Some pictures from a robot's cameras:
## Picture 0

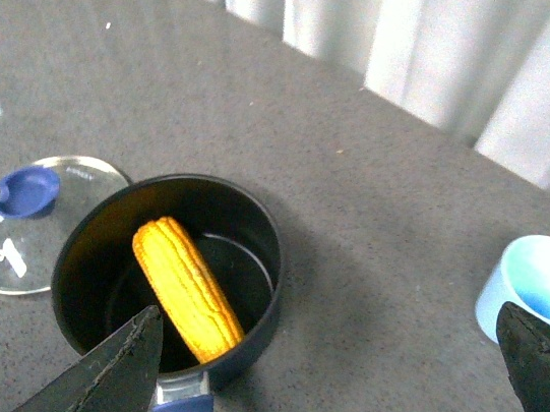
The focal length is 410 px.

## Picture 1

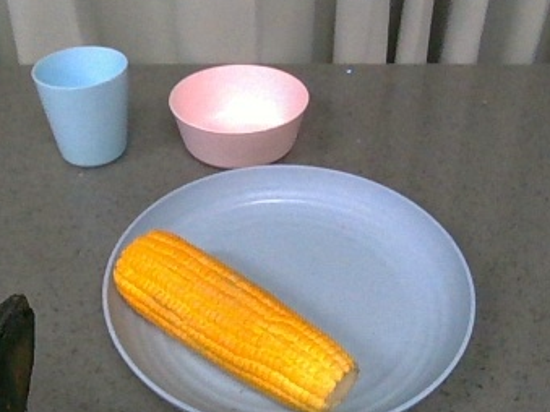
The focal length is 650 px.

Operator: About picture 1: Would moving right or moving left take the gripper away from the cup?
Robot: Right.
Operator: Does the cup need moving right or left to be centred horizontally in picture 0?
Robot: Left.
